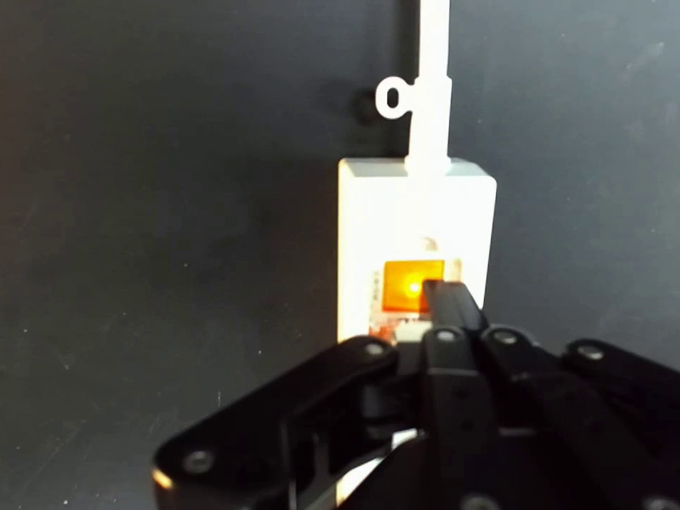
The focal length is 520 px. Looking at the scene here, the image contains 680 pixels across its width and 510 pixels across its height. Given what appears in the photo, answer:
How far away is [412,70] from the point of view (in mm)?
191

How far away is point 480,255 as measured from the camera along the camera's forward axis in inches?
6.98

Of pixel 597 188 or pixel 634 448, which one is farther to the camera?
pixel 597 188

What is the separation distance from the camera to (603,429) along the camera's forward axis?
0.285 ft

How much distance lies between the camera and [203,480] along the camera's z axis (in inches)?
3.21

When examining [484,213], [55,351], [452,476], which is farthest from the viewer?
[55,351]

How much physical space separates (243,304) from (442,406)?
0.141 metres

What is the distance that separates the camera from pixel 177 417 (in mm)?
238

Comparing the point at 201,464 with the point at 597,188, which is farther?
the point at 597,188

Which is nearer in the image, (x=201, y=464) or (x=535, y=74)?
(x=201, y=464)

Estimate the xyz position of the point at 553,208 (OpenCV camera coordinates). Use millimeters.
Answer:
(89, -19, 214)

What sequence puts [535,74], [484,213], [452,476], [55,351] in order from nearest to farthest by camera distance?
[452,476] → [484,213] → [535,74] → [55,351]

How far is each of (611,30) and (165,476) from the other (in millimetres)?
204

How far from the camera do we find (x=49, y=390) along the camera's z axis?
22.7 centimetres

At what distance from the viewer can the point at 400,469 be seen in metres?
0.087

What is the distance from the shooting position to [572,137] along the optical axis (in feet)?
0.669

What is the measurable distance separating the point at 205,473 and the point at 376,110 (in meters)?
0.148

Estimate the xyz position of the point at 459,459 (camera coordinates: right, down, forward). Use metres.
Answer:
(0.018, 0.031, 0.077)

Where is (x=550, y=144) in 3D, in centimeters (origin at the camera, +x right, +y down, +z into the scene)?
(8.3, -4.4, 20.4)

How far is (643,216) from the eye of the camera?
0.716 feet

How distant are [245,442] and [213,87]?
0.139 meters

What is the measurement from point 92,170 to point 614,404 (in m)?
0.185

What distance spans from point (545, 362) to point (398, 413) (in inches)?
1.41
